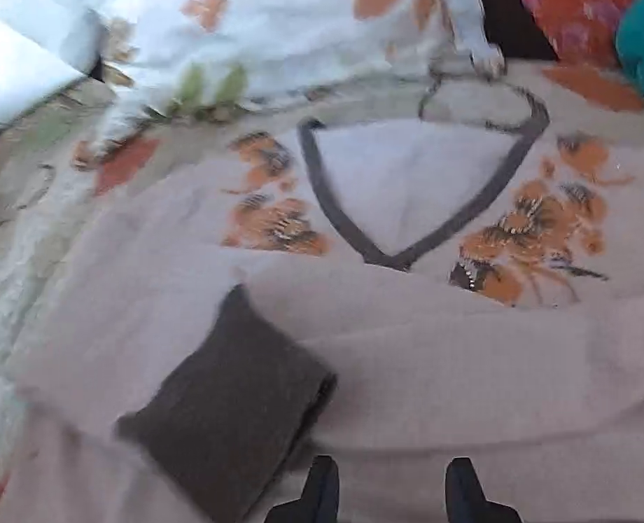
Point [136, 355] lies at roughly 25 cm from the camera.
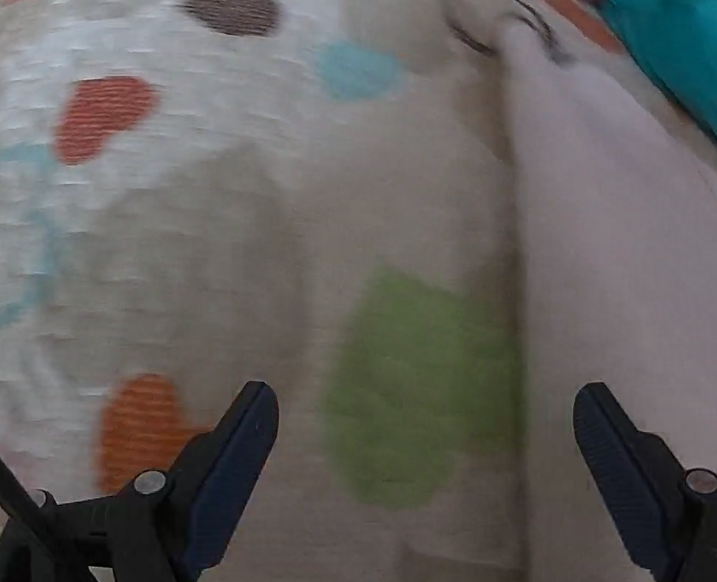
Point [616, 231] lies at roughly 17 cm from the camera.
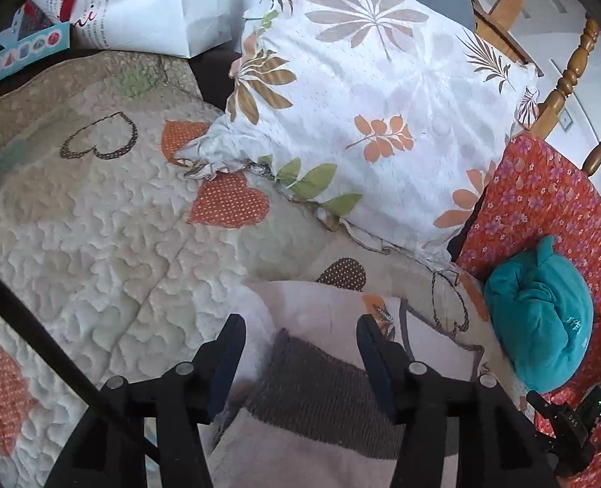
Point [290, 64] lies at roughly 26 cm from the camera.
